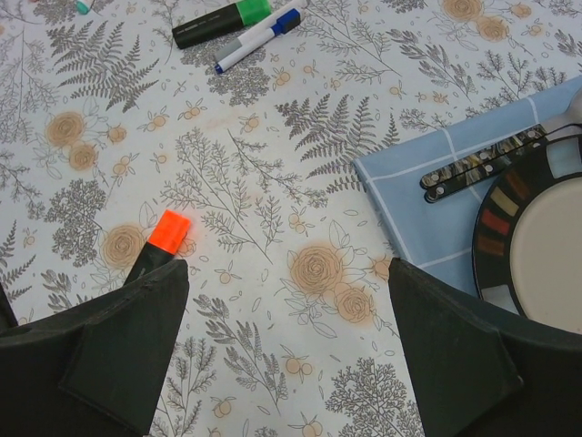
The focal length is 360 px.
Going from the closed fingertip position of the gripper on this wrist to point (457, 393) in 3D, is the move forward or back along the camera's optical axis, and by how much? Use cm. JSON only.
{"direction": "back", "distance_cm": 6.1}

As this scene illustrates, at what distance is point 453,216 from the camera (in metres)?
0.29

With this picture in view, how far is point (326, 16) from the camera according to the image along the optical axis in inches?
14.77

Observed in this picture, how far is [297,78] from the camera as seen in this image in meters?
0.35

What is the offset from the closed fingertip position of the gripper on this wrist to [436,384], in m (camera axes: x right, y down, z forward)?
(0.043, 0.027, -0.047)

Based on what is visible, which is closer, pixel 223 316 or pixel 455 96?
pixel 223 316

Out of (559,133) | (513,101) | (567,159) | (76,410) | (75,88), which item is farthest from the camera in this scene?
(75,88)

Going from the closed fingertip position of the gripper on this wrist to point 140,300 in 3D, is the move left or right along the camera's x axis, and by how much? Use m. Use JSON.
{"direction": "left", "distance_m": 0.042}

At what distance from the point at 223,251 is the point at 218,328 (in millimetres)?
63

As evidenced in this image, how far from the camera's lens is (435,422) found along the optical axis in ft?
0.34

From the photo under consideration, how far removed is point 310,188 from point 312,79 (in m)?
0.12

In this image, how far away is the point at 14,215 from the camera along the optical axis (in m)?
0.33

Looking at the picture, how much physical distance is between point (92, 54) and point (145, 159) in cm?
15.2

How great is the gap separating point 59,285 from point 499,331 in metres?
0.34

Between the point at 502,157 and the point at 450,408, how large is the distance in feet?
0.88

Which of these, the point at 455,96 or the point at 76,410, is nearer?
the point at 76,410

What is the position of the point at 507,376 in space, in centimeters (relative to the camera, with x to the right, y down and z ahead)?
(4.1, 2.9, 6.7)

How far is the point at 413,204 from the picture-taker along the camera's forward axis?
0.30 meters

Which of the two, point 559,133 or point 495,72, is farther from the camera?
point 495,72

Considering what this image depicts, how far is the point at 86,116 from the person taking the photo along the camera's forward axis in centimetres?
36.1

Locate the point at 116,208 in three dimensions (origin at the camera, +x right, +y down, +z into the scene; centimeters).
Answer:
(-16.0, -1.2, 32.6)

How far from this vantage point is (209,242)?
1.017ft

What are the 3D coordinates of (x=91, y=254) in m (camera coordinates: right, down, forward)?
(-0.178, 0.028, 0.315)

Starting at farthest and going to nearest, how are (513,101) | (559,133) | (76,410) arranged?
(513,101), (559,133), (76,410)

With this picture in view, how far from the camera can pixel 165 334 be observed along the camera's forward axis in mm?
124

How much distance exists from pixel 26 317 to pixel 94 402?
29.1cm

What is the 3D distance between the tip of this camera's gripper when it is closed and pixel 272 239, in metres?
0.16
